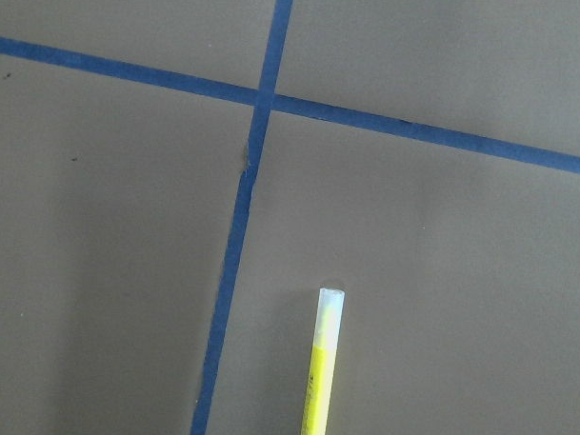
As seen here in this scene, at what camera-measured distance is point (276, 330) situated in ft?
0.939

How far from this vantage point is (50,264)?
28.2 centimetres

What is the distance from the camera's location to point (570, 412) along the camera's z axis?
11.49 inches

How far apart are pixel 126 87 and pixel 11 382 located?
0.207 metres

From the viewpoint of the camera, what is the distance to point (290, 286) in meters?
0.284

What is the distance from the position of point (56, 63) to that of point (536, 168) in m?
0.307

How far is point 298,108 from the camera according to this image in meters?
0.274

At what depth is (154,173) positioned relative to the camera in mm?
277

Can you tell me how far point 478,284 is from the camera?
11.18 inches

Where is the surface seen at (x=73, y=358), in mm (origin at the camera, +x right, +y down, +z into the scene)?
(-141, 92, 287)

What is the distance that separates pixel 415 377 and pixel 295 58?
218mm

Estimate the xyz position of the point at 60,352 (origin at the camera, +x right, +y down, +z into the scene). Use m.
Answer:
(-0.150, 0.088, 0.287)

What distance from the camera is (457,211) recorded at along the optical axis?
28.0cm

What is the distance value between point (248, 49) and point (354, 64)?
6.6 centimetres

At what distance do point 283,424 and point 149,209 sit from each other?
6.51 inches

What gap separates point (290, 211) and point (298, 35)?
0.357 ft

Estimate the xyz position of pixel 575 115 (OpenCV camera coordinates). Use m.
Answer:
(0.179, -0.064, 0.275)

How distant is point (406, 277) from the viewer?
283 millimetres
